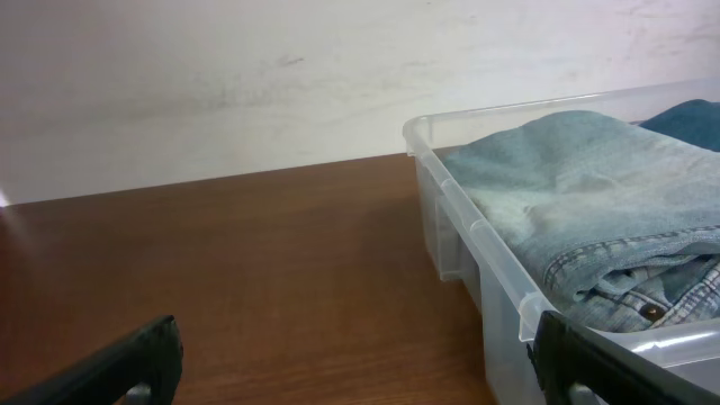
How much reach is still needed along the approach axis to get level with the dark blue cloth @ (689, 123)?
approx. 270 millimeters
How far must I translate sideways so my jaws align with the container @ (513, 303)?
63 millimeters right
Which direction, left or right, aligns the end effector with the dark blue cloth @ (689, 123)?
right
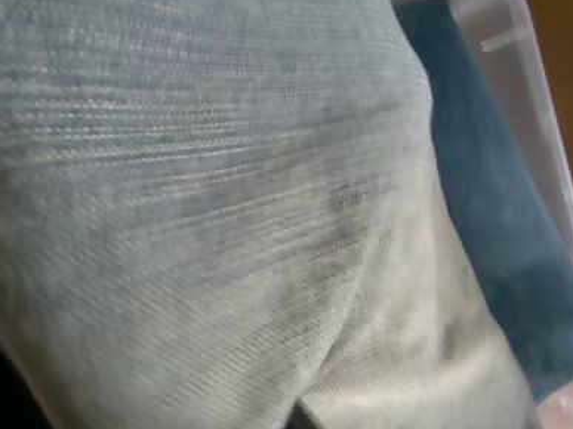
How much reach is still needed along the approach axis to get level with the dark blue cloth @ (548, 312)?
approx. 131 millimeters
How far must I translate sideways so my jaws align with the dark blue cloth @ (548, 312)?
163 millimeters right
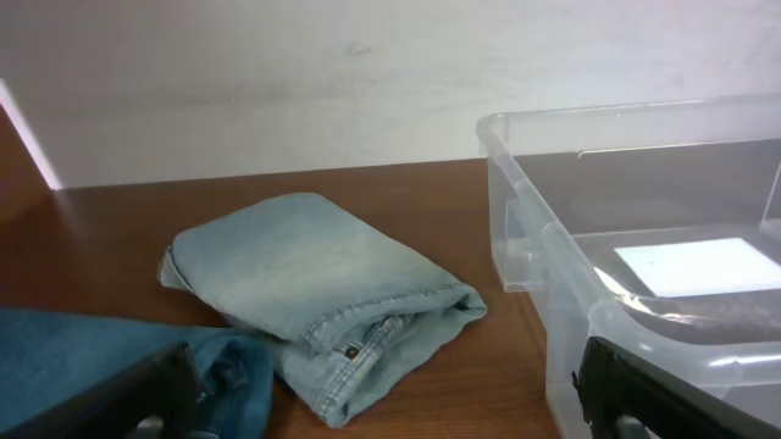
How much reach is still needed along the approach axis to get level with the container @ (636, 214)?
approx. 294 millimeters
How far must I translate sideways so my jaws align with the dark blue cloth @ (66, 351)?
210 millimeters left
